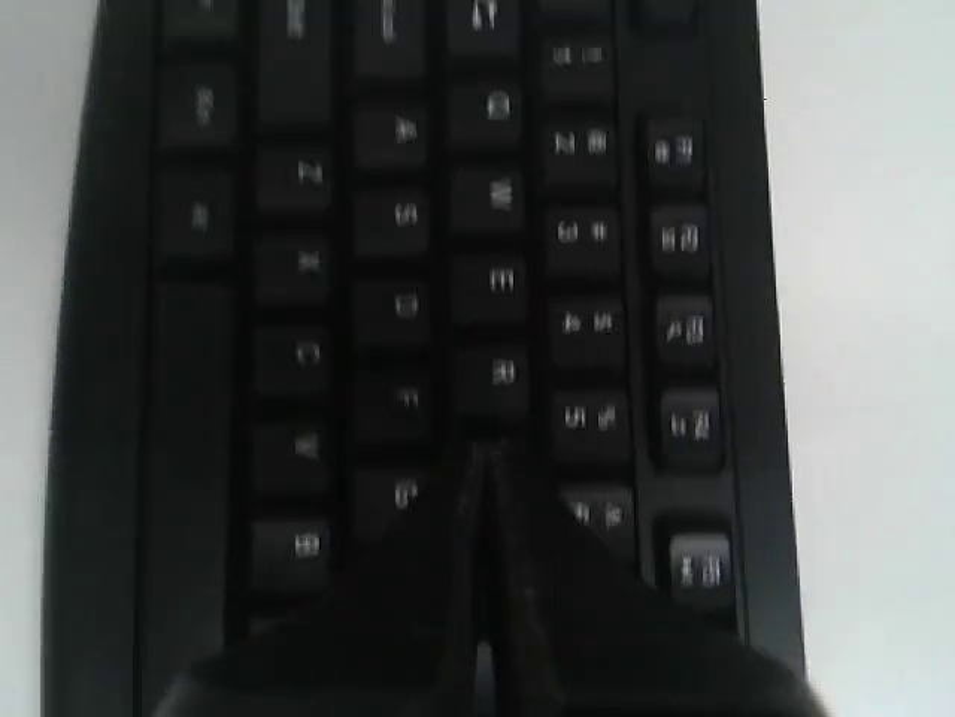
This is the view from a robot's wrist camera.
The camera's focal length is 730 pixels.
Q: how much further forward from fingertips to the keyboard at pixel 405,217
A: 4.5cm.
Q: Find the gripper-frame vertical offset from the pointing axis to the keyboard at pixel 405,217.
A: Up 4.3cm.
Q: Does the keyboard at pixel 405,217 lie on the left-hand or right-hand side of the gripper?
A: Left.
